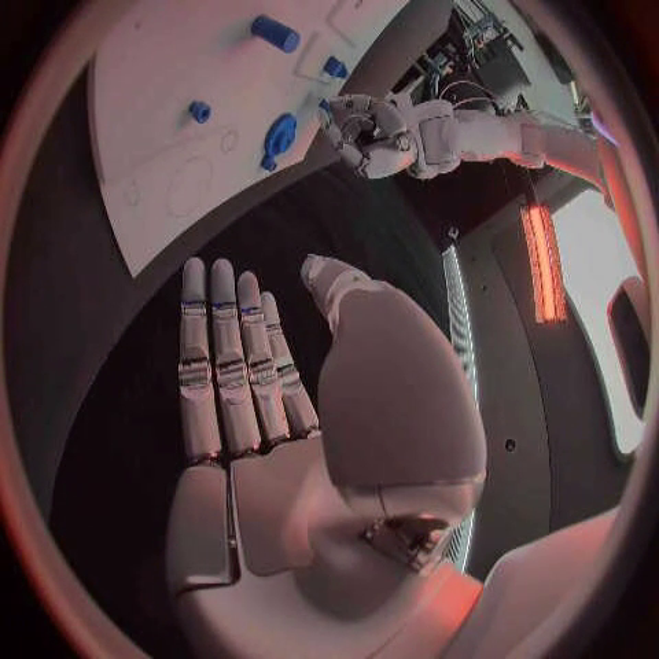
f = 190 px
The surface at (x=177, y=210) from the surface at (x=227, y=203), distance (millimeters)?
151 mm
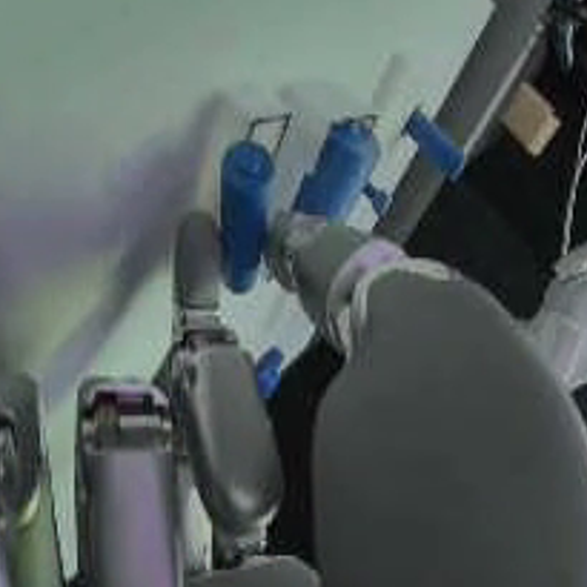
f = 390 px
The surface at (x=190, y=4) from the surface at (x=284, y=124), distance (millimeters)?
44 mm
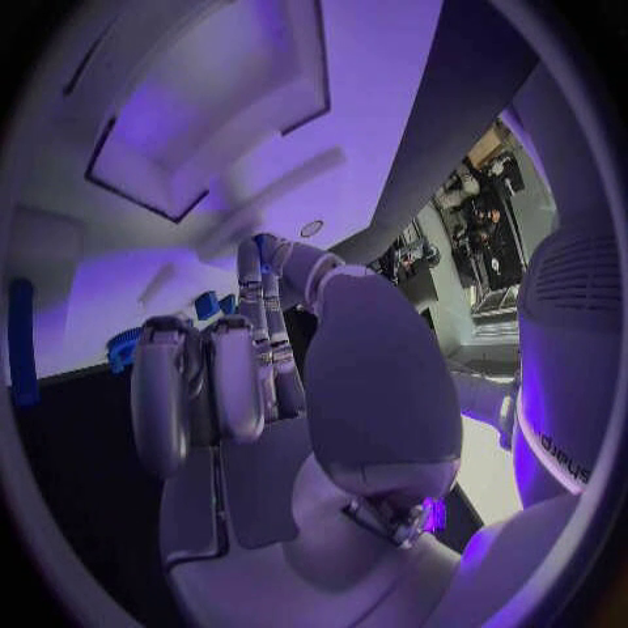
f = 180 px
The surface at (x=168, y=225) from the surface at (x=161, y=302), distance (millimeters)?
85 mm
